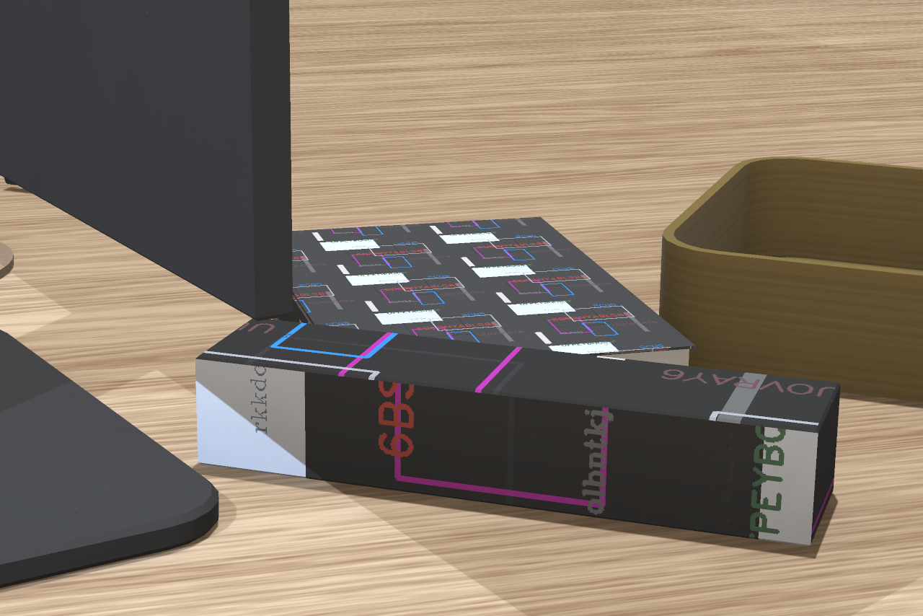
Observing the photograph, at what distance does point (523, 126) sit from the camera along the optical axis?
3.885ft

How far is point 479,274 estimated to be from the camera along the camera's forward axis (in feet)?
2.696

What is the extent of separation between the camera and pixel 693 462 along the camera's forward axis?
621 millimetres

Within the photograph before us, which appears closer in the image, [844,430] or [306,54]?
[844,430]

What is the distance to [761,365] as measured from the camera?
75.9 cm

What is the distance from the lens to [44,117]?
0.466 meters

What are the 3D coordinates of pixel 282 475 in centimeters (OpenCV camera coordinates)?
(-5.8, 5.4, 66.7)

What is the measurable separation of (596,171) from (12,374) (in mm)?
429

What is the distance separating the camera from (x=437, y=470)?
0.649 metres

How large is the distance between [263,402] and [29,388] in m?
0.101

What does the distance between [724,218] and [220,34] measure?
504 mm

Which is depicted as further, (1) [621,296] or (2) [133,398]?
(1) [621,296]

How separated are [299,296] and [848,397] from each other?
0.685 ft

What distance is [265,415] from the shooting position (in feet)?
2.174

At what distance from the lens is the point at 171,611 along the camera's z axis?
1.872 ft

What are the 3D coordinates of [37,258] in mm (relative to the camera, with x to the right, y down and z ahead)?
(-186, -22, 908)
